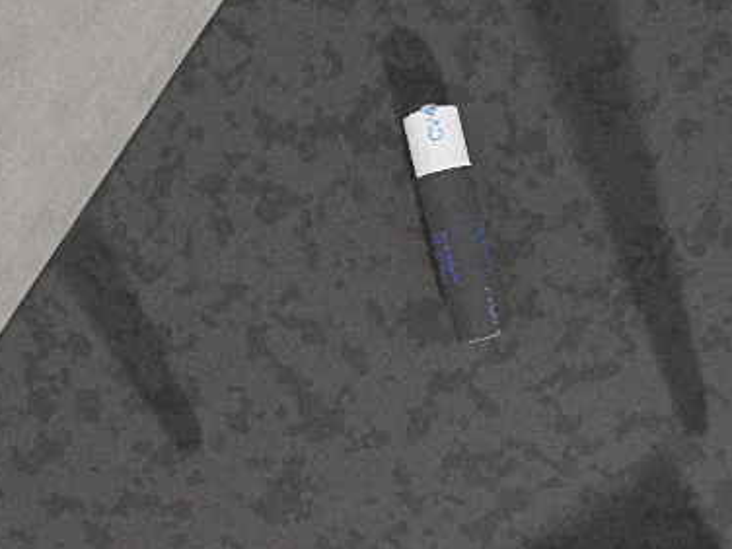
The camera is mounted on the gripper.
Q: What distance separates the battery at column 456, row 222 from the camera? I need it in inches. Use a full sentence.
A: The camera sees the battery at column 456, row 222 at a depth of 5 inches.
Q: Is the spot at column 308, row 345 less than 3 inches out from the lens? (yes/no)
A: No.
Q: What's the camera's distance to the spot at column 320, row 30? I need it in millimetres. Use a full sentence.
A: The z-distance from the camera to the spot at column 320, row 30 is 148 millimetres.
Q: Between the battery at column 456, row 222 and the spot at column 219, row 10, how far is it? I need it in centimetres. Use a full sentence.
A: The actual distance between the spot at column 219, row 10 and the battery at column 456, row 222 is close to 6 centimetres.
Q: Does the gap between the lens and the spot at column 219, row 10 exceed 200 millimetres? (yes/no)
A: No.
